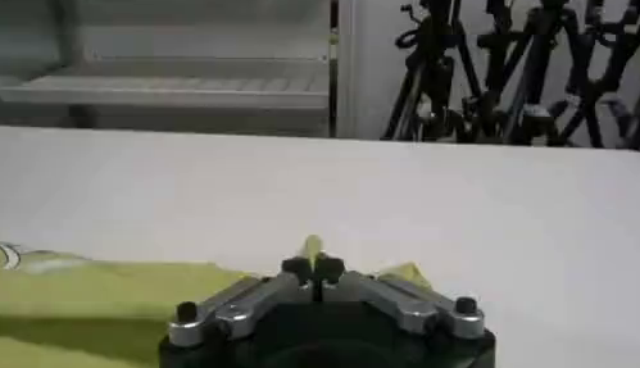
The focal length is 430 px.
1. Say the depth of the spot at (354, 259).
It's roughly 13.4 inches from the lens.
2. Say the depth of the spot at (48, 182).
It's roughly 18.2 inches from the lens.
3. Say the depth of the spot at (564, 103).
It's roughly 46.3 inches from the lens.
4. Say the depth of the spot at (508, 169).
It's roughly 19.2 inches from the lens.
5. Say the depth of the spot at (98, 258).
It's roughly 13.3 inches from the lens.
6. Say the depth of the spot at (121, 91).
It's roughly 41.9 inches from the lens.
